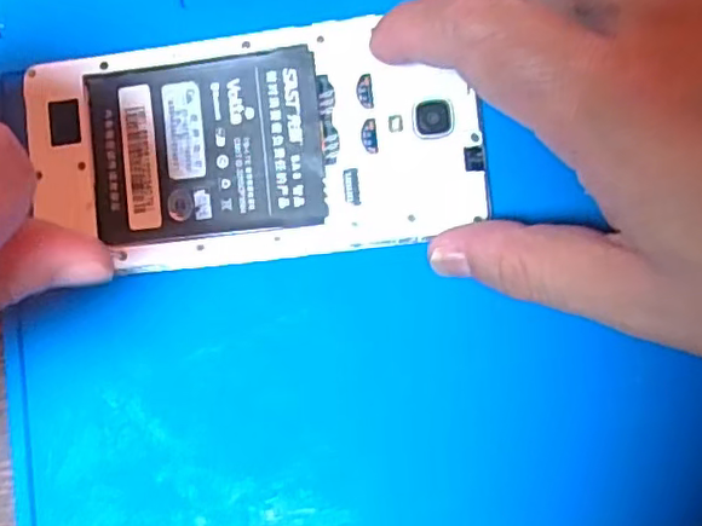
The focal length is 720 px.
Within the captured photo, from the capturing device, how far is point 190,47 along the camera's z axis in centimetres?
22.5

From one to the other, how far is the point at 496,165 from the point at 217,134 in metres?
0.087

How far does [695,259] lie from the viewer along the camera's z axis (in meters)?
0.161

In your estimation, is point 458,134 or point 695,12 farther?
point 458,134

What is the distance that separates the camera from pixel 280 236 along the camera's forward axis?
0.221 m

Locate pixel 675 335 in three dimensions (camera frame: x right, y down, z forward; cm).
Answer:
(7.5, 1.7, 17.6)

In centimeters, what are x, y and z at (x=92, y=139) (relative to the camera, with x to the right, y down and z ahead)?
(-8.3, -4.0, 22.6)

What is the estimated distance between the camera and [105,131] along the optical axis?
22.7cm

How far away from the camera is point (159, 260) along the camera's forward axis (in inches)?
8.74

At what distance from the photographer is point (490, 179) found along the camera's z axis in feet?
0.743

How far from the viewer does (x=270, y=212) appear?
0.225 meters

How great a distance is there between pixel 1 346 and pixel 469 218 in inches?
6.11

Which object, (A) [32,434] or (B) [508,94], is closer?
(B) [508,94]

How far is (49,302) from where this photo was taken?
0.229m

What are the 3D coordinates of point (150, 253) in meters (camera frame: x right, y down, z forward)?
(-0.063, -0.003, 0.222)

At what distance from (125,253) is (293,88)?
0.073 meters

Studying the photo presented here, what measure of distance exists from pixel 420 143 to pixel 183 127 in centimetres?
7.4

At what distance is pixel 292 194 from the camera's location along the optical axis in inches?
8.87

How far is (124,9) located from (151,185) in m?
0.062

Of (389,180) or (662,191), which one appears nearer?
(662,191)

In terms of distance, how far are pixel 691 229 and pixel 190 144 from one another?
0.143 meters
